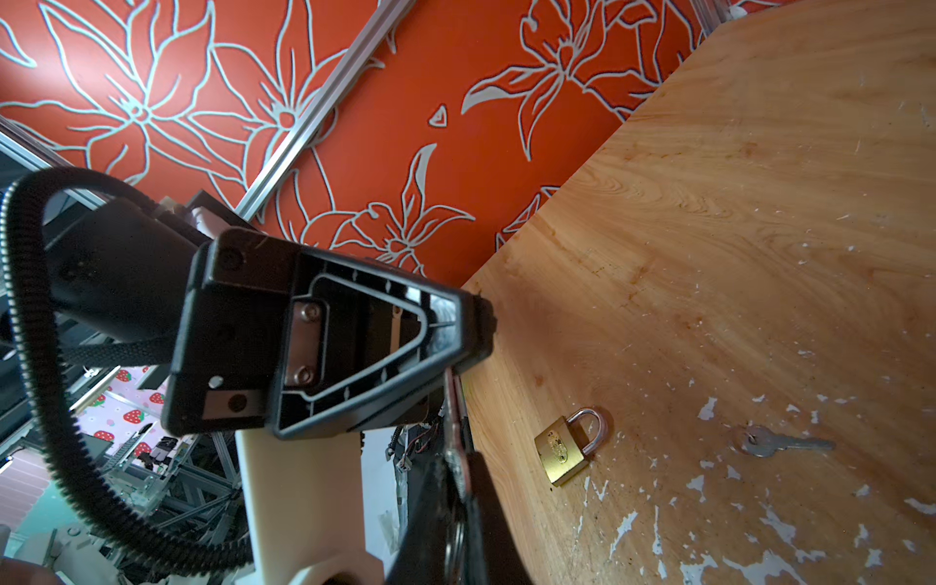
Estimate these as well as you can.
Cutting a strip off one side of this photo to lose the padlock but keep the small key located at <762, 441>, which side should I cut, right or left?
left

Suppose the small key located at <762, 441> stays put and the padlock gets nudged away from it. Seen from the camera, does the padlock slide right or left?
left

